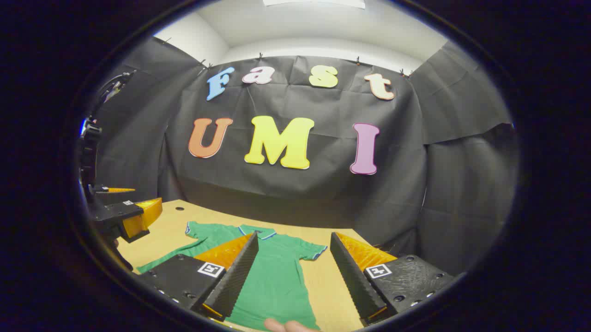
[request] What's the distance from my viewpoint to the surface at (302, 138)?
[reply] Looks like 778 mm.
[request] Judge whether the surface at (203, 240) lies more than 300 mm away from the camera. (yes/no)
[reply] Yes
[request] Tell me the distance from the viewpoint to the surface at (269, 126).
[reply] I'd estimate 800 mm.
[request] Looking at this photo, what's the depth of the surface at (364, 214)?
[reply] 740 mm, roughly.
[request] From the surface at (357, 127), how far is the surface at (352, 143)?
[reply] 105 mm
